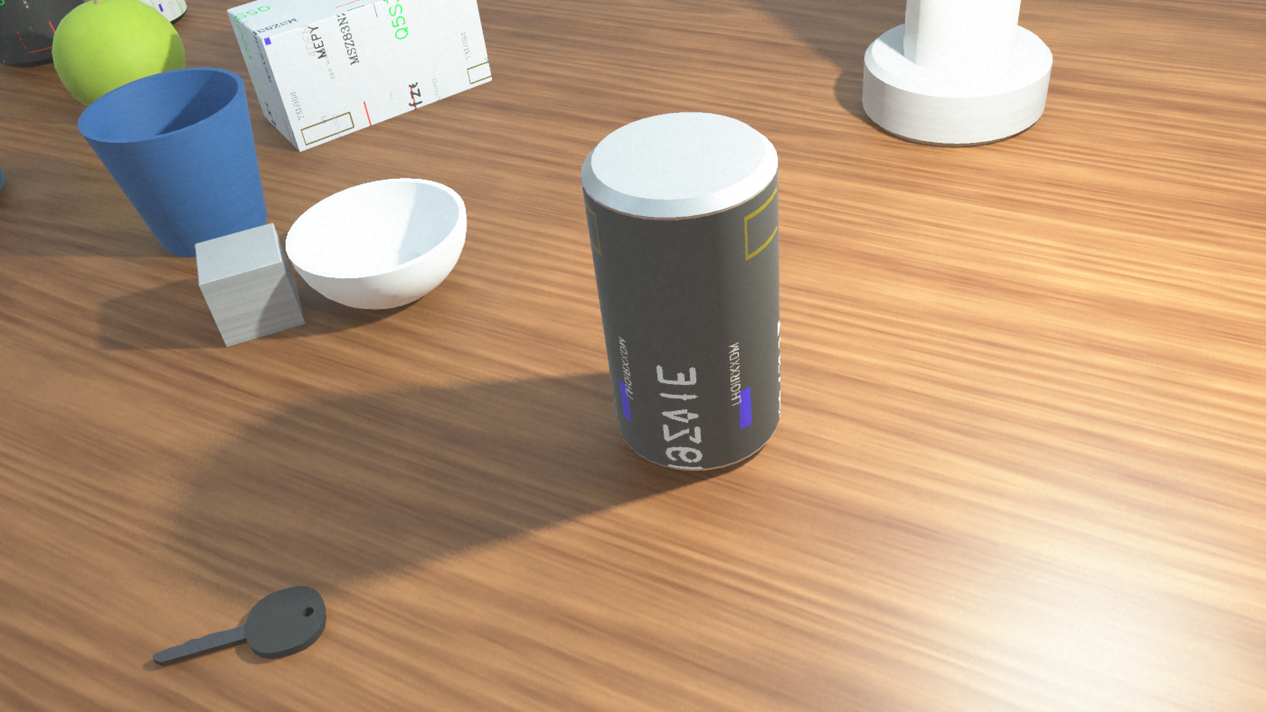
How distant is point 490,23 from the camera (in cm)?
76.9

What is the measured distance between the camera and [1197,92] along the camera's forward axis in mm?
587

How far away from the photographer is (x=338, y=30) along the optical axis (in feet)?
2.017

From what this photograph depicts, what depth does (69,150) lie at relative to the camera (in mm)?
674

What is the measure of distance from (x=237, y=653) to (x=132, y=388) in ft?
0.573

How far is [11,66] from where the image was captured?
2.605 ft

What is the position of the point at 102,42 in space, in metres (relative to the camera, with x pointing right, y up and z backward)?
(-0.332, 0.196, -0.651)

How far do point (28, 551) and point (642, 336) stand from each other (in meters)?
0.256

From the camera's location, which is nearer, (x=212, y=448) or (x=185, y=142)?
(x=212, y=448)

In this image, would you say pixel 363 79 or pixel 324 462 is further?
pixel 363 79

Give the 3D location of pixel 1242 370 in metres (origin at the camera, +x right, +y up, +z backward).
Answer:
(0.243, -0.006, -0.414)

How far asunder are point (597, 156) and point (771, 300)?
3.10 inches

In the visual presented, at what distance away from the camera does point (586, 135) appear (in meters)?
0.619

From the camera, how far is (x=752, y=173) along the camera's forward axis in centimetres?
33.1

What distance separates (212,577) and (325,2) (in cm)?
38.6

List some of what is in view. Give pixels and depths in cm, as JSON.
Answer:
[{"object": "cup", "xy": [184, 164], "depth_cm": 51.5}, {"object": "box", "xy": [356, 60], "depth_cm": 63.0}]

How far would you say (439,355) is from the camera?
0.472m

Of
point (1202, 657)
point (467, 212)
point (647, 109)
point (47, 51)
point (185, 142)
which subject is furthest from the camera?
point (47, 51)
